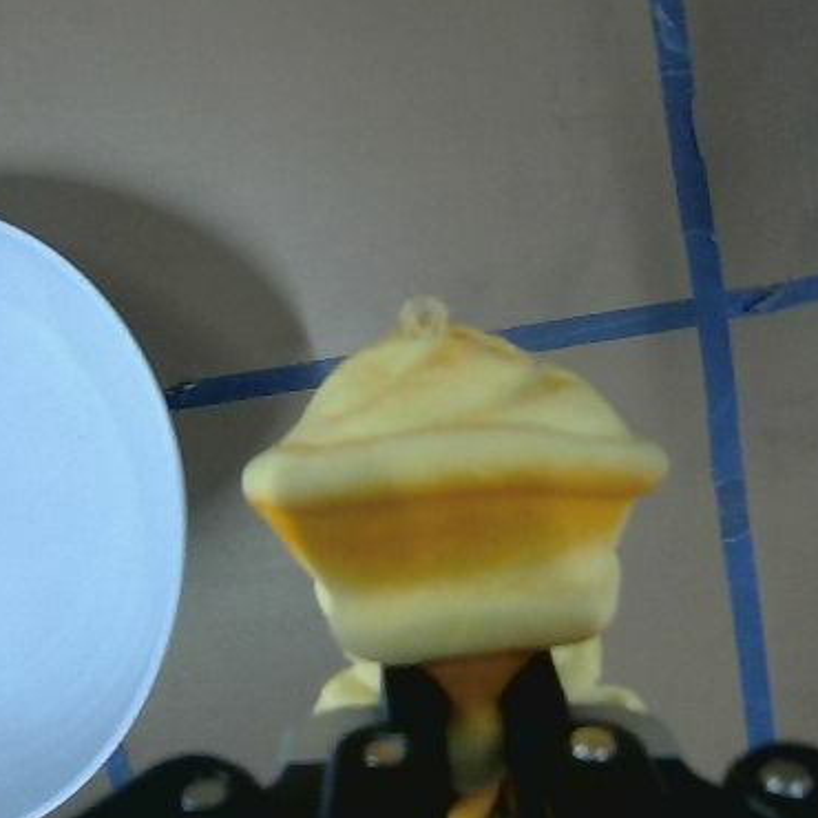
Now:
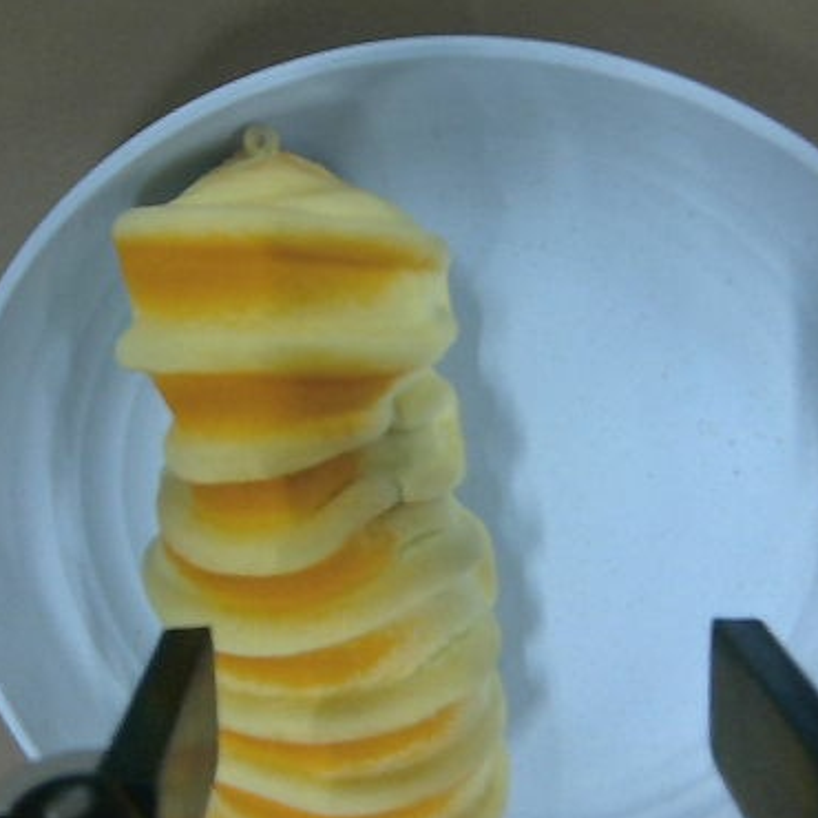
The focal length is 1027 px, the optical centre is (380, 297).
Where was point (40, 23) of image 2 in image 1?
out of view
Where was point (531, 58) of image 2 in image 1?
out of view
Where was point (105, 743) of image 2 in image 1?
on the gripper
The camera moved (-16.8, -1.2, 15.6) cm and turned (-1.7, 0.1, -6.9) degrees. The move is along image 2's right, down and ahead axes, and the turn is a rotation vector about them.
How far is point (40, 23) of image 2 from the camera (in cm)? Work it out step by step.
Match in image 1: out of view, so can't triangulate
Depth: about 19.5 cm
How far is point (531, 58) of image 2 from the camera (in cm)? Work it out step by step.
Match in image 1: out of view, so can't triangulate
Depth: about 16.7 cm
